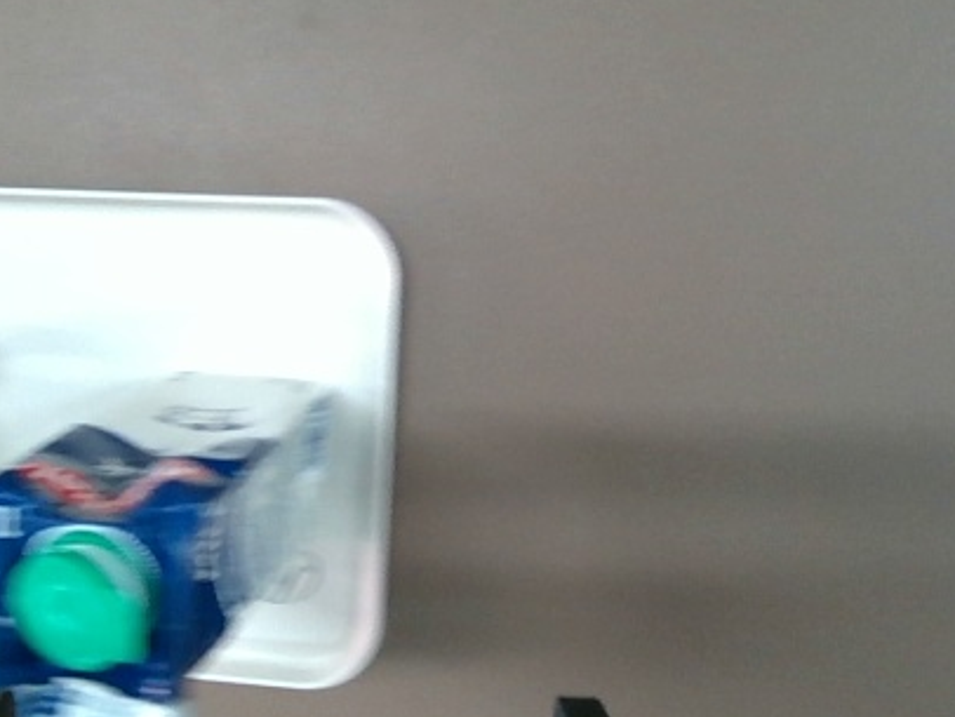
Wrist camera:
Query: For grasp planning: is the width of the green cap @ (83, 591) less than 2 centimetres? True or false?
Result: False
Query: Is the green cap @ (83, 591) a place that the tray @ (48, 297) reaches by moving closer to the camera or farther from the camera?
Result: closer
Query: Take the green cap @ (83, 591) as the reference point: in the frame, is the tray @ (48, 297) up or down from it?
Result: up
